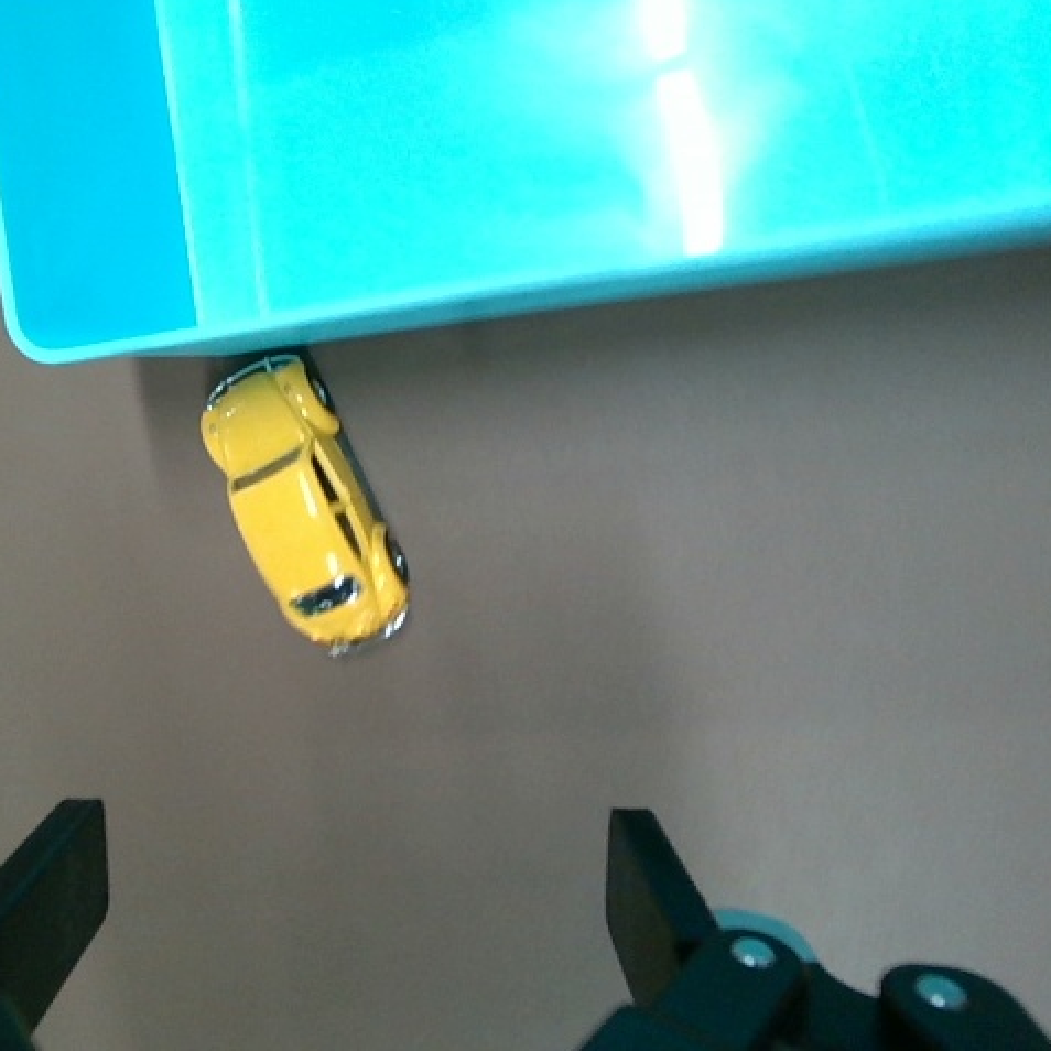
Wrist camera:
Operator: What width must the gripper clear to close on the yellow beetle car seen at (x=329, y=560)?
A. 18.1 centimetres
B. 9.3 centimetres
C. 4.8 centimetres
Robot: C
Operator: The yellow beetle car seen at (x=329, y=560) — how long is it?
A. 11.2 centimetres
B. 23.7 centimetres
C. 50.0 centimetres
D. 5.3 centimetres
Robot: A
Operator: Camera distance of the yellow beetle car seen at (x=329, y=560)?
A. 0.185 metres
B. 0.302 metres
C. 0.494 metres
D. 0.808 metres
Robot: B
